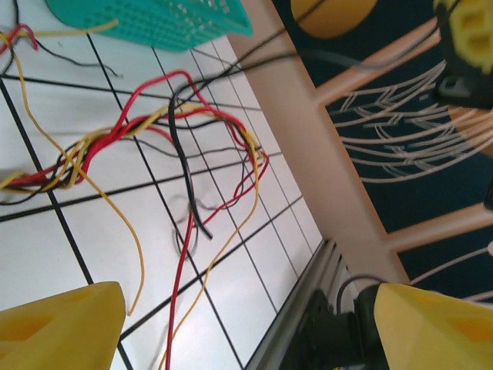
Prompt: In the image from the wrist camera, what shift lines the gripper up on the teal basket seen at (168, 25)?
a. 3.4 inches right and 3.3 inches up
b. 3.4 inches right and 3.3 inches down
c. 3.4 inches left and 3.3 inches down
d. 3.4 inches left and 3.3 inches up
Response: d. 3.4 inches left and 3.3 inches up

Prompt: With 30 inches more along my pointing direction, would I still be short of the teal basket seen at (168, 25)?
a. Yes
b. No
Response: b. No

